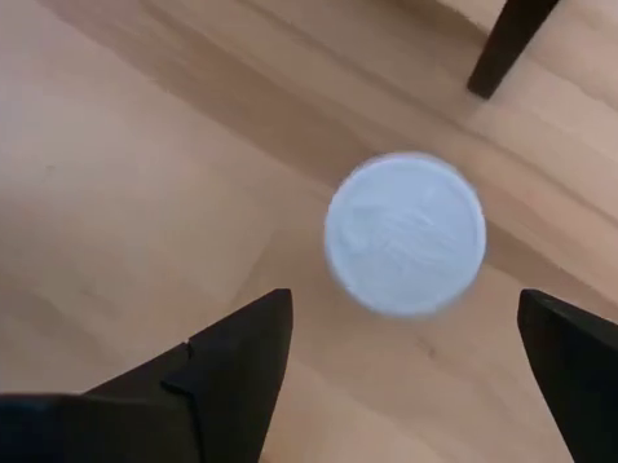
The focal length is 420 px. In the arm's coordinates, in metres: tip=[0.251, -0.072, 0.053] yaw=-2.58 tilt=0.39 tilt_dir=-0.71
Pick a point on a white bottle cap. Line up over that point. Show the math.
White bottle cap: pixel (407, 233)
Where the gripper would land: (411, 303)
Offset right in the image: about 0.000 m
Offset up in the image: about 0.018 m
Image right, in the arm's axes = (cos(yaw), sin(yaw)) = (cos(-2.58), sin(-2.58)) = (-0.846, -0.533)
Image up, in the arm's axes = (-sin(yaw), cos(yaw)) = (0.533, -0.846)
Move = offset right * image right + offset up * image up = 0.000 * (-0.846, -0.533) + 0.018 * (0.533, -0.846) = (0.010, -0.015) m
Target = tip + move = (0.251, -0.072) + (0.010, -0.015) = (0.261, -0.087) m
Distance to move = sqrt(0.010^2 + (-0.015)^2) = 0.018 m
Lined up to begin with (within 0.02 m)? 0.018 < 0.02, so yes
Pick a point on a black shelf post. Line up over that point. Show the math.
Black shelf post: pixel (508, 44)
Where the gripper would land: (411, 303)
Offset right in the image: about 0.030 m
Offset up in the image: about 0.079 m
Image right, in the arm's axes = (cos(yaw), sin(yaw)) = (cos(-2.58), sin(-2.58)) = (-0.846, -0.533)
Image up, in the arm's axes = (-sin(yaw), cos(yaw)) = (0.533, -0.846)
Move = offset right * image right + offset up * image up = 0.030 * (-0.846, -0.533) + 0.079 * (0.533, -0.846) = (0.017, -0.083) m
Target = tip + move = (0.251, -0.072) + (0.017, -0.083) = (0.268, -0.155) m
Distance to move = sqrt(0.017^2 + (-0.083)^2) = 0.085 m
Lined up to begin with (within 0.02 m)? 0.085 >= 0.02, so no
